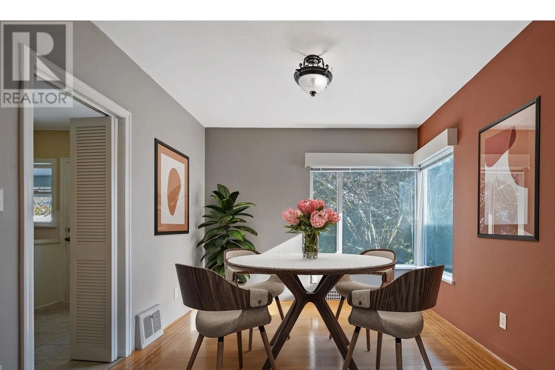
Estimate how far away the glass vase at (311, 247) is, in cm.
245.5
